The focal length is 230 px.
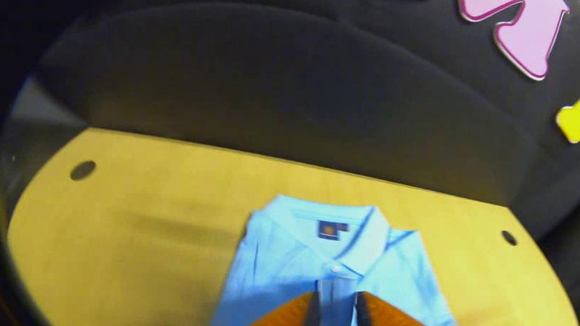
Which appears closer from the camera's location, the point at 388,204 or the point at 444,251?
the point at 444,251

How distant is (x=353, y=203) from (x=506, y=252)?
322 mm

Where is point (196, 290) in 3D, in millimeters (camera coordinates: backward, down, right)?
(-167, 123, -93)

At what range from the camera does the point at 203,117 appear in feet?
1.022

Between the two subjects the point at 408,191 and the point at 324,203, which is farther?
the point at 408,191

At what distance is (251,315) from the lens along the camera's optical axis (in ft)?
0.516

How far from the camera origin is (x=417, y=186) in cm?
38.5

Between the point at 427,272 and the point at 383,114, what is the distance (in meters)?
0.240

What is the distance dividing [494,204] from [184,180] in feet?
2.165

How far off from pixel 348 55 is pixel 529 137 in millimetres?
373

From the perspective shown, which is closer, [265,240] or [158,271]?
[158,271]

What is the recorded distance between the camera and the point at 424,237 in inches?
10.70

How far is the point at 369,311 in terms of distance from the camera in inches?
3.88

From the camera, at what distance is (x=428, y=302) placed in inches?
6.99

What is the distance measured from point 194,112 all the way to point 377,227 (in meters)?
0.310

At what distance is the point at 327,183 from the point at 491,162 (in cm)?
31.5

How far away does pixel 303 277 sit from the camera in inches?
8.08

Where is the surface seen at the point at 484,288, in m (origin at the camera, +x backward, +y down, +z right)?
(-0.184, 0.191, 0.255)

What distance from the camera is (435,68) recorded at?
21.4cm

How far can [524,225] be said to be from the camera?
399 mm

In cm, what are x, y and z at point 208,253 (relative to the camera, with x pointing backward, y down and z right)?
(-20.6, 9.7, -8.7)
